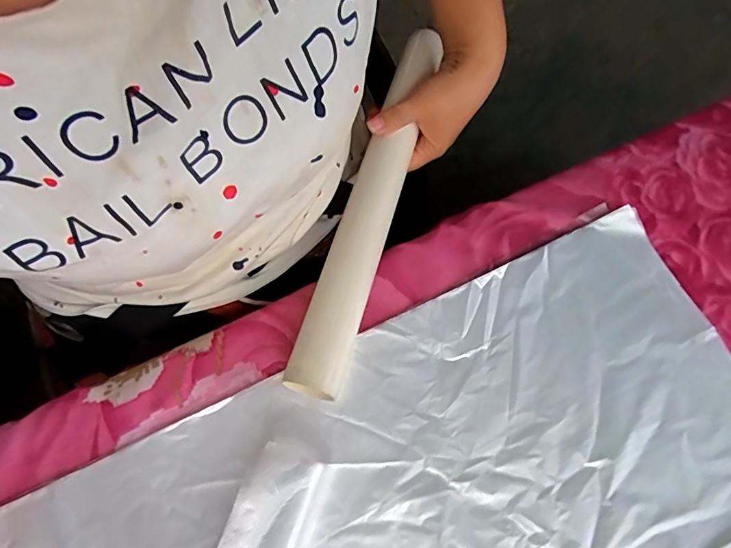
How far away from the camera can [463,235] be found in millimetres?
380

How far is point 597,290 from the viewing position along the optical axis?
35.2 centimetres

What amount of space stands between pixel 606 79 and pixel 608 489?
118.3 cm

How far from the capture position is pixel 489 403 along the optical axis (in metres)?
0.330

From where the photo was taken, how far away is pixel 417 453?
1.041 feet

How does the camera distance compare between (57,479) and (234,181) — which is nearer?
(234,181)

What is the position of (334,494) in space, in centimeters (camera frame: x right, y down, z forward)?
(-2.1, 14.9, 30.8)

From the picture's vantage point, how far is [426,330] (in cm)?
34.8

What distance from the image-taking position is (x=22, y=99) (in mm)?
188

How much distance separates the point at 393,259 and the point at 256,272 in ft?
0.379

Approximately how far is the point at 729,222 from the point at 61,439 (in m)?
0.544

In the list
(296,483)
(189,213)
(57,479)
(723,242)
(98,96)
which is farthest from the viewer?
(723,242)

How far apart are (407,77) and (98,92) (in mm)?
313

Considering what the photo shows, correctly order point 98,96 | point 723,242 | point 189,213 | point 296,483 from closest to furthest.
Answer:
point 98,96 < point 189,213 < point 296,483 < point 723,242

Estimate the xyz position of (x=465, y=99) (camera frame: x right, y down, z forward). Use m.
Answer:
(0.084, -0.145, 0.380)

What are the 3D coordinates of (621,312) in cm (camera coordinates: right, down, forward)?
(19.5, 2.9, 34.7)

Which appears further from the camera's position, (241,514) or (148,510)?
(148,510)

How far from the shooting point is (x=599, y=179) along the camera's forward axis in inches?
15.57

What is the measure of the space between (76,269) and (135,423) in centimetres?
14.0

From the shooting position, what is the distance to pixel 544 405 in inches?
12.96

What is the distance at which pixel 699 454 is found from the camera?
31.2 cm

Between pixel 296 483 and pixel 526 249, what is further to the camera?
pixel 526 249

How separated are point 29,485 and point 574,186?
0.476 m
